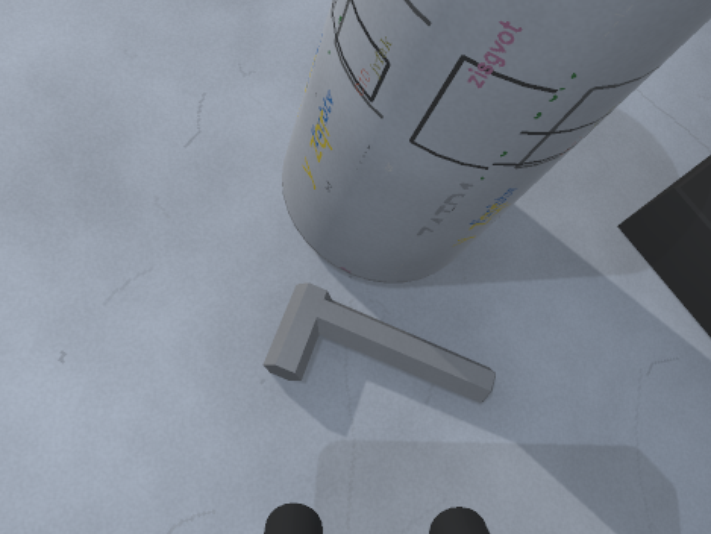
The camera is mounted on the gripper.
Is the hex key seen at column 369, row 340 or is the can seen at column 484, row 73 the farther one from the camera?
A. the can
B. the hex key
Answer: B.
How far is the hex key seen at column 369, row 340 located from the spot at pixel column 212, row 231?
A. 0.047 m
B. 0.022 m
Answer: A.
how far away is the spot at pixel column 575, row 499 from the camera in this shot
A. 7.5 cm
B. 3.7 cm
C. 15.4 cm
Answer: C.
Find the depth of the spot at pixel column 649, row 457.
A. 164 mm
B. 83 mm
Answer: A.
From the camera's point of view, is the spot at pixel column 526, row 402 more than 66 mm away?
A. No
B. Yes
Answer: B.
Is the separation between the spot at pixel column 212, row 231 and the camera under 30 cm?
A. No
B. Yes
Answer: B.
